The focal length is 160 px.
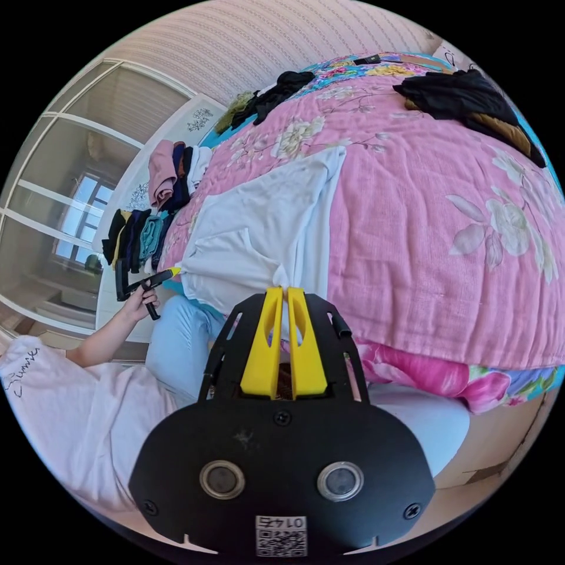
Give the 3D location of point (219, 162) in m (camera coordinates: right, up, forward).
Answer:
(-0.244, 0.486, 0.496)

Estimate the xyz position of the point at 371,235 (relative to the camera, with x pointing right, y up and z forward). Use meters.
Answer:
(0.089, 0.055, 0.148)

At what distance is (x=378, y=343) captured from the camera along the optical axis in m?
0.143

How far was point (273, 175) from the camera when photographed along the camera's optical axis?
25.0 cm

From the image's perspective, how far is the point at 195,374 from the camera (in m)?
0.351

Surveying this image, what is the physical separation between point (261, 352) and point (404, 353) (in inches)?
5.51

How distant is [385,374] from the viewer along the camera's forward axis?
13.6 cm

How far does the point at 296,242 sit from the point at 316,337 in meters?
0.134

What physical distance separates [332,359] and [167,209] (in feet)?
2.820

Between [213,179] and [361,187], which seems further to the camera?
[213,179]

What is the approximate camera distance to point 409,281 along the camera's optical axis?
0.121 meters

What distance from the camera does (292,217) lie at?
0.204 m

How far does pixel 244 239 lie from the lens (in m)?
0.243

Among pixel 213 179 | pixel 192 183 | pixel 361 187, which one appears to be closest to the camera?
pixel 361 187

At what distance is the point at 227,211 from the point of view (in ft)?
1.026

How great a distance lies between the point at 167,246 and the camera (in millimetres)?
565

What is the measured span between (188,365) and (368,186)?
49.9 centimetres

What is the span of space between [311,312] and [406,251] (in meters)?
0.113

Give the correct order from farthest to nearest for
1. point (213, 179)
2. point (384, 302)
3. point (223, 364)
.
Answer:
point (213, 179) → point (384, 302) → point (223, 364)

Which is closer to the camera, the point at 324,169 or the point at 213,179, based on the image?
the point at 324,169

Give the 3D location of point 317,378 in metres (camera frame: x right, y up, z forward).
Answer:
(0.014, -0.036, 0.061)

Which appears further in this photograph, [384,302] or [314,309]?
[384,302]

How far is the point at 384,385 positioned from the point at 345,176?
0.267 metres
